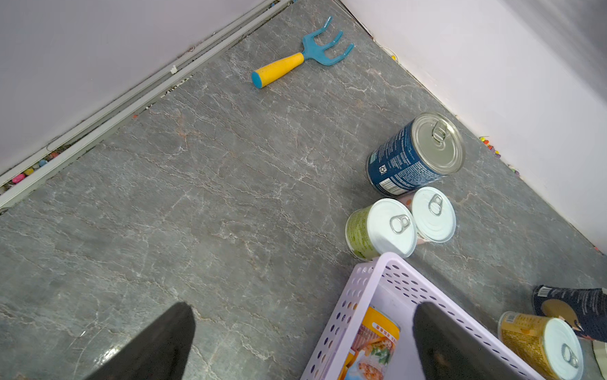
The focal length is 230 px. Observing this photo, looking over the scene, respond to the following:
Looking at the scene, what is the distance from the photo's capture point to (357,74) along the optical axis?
449 mm

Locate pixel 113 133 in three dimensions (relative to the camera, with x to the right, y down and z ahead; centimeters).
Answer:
(-24.5, -6.9, 29.2)

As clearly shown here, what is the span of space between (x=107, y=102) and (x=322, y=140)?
0.333 metres

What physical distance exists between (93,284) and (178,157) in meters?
0.158

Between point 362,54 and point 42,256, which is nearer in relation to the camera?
point 42,256

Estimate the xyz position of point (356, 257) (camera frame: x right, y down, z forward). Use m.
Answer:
(0.077, 0.092, 0.346)

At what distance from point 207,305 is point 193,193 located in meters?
0.130

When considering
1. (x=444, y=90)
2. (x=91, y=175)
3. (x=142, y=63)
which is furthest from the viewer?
(x=444, y=90)

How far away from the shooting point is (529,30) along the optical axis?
380 millimetres

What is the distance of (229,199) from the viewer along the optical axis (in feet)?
1.027

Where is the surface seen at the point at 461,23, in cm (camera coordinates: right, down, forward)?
(28.9, -28.4, 41.9)

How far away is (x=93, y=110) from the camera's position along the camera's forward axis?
1.082 ft

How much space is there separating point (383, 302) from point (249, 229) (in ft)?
0.706

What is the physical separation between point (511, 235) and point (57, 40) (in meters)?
0.741

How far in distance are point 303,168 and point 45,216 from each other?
12.17 inches

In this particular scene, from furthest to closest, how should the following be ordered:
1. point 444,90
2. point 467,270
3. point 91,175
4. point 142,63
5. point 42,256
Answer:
point 444,90, point 467,270, point 142,63, point 91,175, point 42,256

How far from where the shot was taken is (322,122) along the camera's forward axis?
39.5cm

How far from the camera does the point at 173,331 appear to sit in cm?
8.2

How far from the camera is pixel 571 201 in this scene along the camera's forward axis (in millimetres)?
520

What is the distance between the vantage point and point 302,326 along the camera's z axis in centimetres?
30.0

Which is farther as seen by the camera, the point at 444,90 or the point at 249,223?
the point at 444,90

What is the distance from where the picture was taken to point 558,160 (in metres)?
0.481
